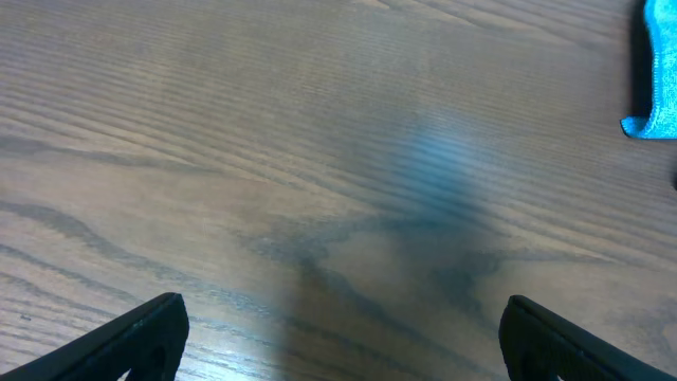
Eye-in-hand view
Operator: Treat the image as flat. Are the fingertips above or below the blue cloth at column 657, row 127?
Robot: below
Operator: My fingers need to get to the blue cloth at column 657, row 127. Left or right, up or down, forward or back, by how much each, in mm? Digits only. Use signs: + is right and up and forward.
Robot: 218, 8, 160
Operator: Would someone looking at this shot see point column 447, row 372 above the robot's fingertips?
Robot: no
